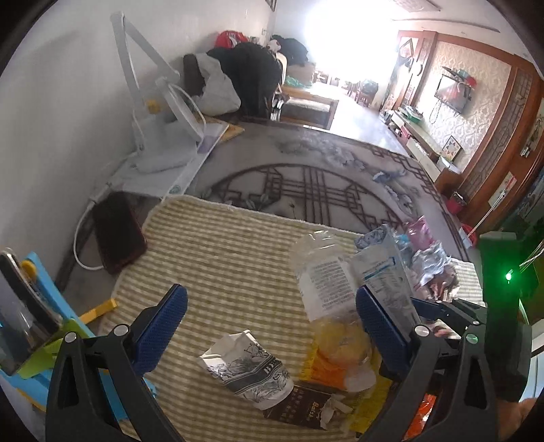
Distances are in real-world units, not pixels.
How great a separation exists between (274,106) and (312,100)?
2.096ft

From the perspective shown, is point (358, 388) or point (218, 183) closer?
point (358, 388)

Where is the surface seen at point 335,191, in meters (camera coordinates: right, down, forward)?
(0.130, -0.078, 0.413)

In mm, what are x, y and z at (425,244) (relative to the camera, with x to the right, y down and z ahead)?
(255, 25, 280)

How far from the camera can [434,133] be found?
2.265 metres

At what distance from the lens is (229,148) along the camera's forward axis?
0.460 meters

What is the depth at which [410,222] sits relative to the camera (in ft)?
1.295

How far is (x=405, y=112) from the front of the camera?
2719 mm

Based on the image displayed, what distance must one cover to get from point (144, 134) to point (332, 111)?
1.839 meters

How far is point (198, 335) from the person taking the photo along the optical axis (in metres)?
0.213

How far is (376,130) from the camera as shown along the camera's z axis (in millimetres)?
2888

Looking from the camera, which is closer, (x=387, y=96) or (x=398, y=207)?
(x=398, y=207)

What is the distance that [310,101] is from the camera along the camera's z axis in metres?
1.735

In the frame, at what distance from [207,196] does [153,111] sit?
238 mm

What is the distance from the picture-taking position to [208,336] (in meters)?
0.215

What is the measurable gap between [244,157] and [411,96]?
164.52 inches

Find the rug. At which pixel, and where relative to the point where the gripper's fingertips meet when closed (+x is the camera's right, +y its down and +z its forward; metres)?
[306, 190], offset (0.066, -0.112, 0.271)

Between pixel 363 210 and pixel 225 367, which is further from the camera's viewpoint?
pixel 363 210
